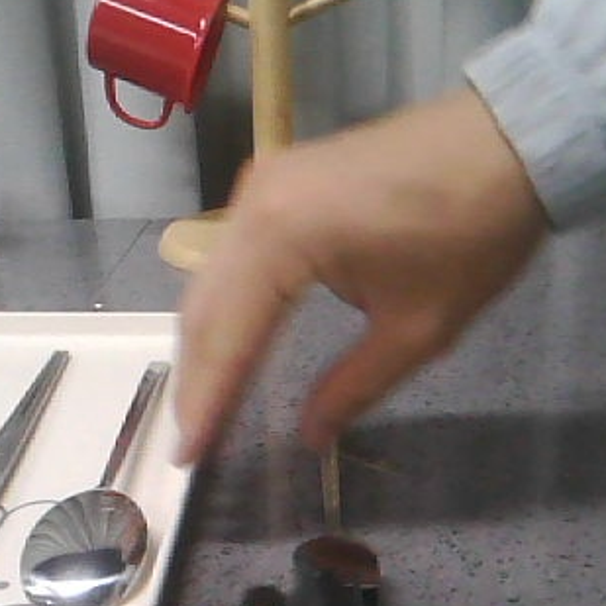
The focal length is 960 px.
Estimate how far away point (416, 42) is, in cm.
66.2
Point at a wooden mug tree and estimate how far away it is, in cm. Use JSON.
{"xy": [189, 238], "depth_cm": 61.6}
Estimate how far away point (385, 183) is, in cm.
25.4
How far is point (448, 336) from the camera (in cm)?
26.8
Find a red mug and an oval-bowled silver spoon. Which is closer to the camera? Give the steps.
Red mug: at (157, 22), depth ≈ 56.1 cm
Oval-bowled silver spoon: at (83, 552), depth ≈ 28.4 cm
Comparison: 28.4 < 56.1
Closer: oval-bowled silver spoon
